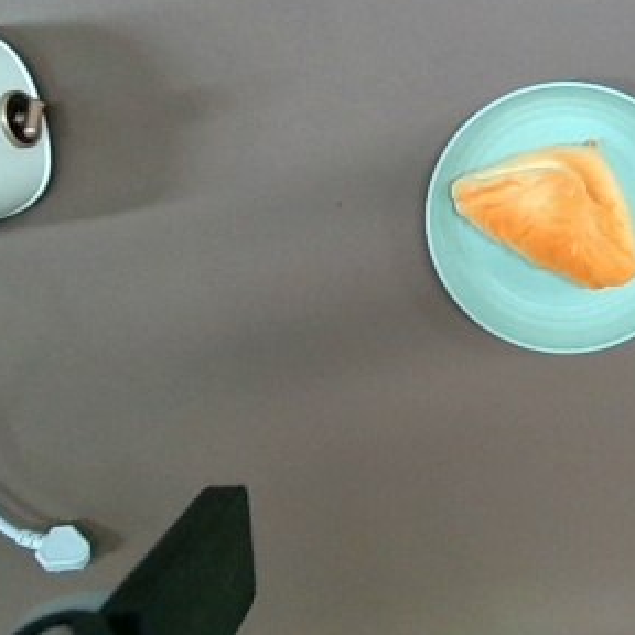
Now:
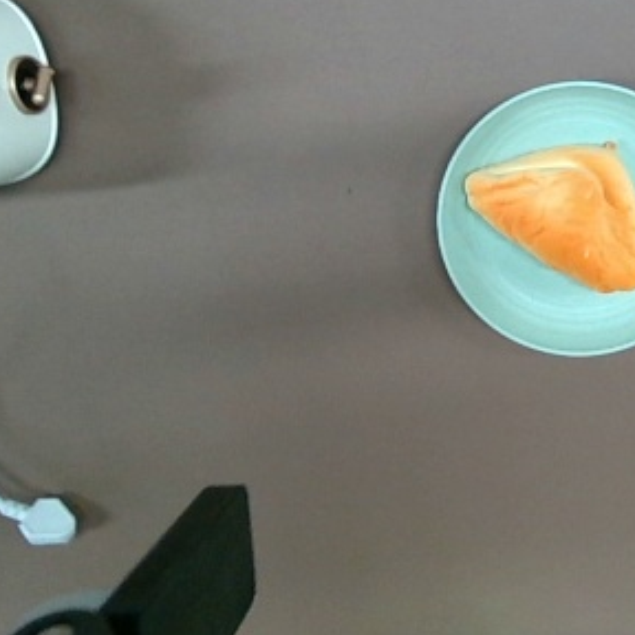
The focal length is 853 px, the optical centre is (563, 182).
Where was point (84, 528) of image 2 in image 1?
[99, 553]
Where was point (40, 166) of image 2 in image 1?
[36, 198]
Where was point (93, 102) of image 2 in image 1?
[85, 132]
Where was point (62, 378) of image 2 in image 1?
[70, 405]
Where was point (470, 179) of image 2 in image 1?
[456, 185]
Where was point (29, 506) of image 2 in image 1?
[44, 534]
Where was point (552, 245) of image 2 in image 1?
[539, 245]
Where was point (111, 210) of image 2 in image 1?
[108, 237]
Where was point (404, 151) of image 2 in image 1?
[390, 161]
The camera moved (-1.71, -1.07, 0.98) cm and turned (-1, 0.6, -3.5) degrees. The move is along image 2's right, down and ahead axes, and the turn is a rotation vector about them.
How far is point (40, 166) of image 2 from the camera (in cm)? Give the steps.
Match in image 1: (36, 198)
Lens distortion: too large to triangulate
Depth ≈ 59.7 cm
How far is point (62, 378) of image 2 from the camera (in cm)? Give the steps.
Match in image 1: (70, 405)
Lens distortion: too large to triangulate
Depth ≈ 64.6 cm
